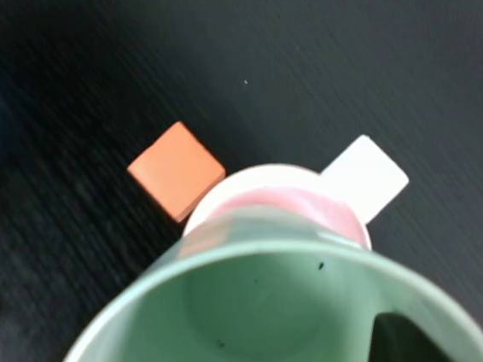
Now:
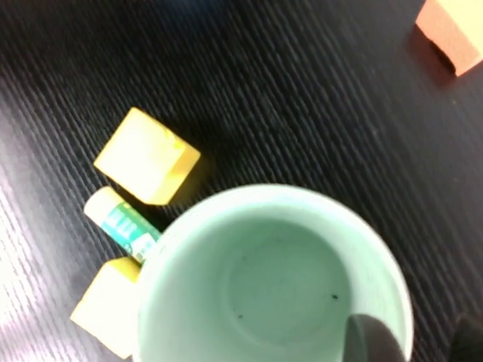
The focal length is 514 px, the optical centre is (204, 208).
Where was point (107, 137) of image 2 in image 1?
out of view
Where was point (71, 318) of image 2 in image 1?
out of view
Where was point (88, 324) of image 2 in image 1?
out of view
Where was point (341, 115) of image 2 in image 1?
[88, 266]
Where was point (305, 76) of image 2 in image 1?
[51, 233]
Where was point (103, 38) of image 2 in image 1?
out of view
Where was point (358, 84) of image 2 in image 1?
[99, 236]
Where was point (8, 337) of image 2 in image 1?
out of view
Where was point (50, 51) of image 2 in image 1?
out of view
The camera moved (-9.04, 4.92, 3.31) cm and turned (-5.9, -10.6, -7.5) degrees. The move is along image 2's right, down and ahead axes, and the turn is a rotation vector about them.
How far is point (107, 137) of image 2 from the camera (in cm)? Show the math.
In image 1: out of view, so can't triangulate
Depth ≈ 31.5 cm
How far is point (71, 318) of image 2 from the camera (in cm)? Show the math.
In image 1: out of view, so can't triangulate
Depth ≈ 31.7 cm
